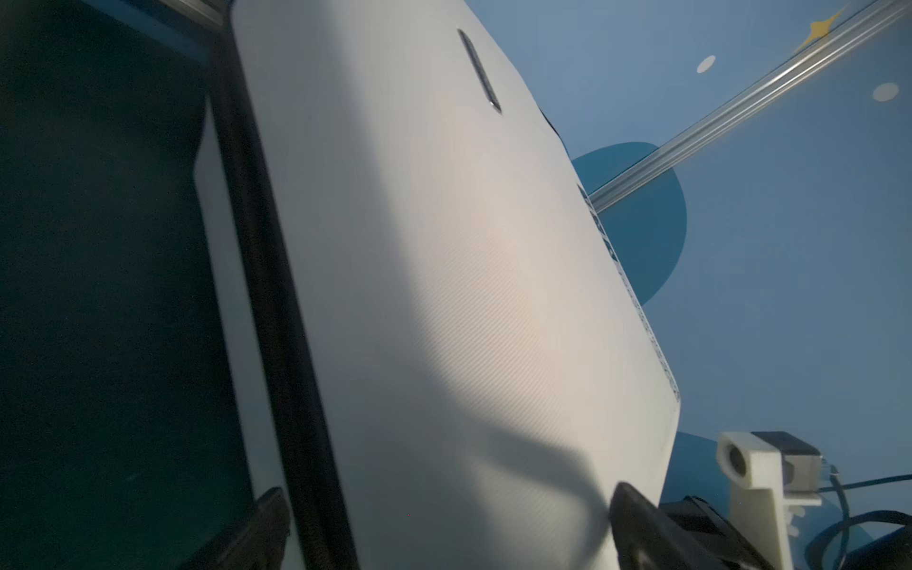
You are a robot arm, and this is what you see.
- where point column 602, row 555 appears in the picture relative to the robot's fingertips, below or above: below
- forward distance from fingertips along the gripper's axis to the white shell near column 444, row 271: 2 centimeters
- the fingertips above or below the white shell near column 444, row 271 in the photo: below
